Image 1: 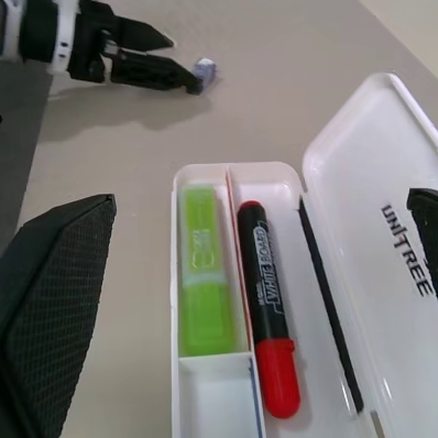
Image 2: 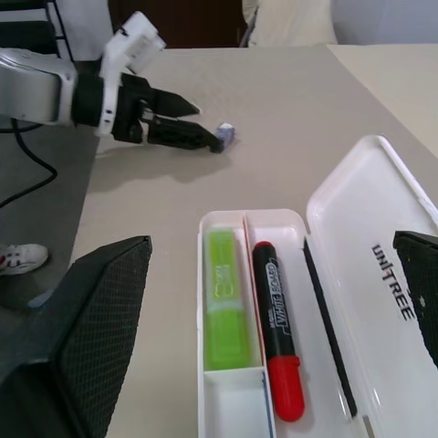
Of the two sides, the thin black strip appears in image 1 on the right.
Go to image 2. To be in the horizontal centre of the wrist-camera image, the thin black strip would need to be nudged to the left.
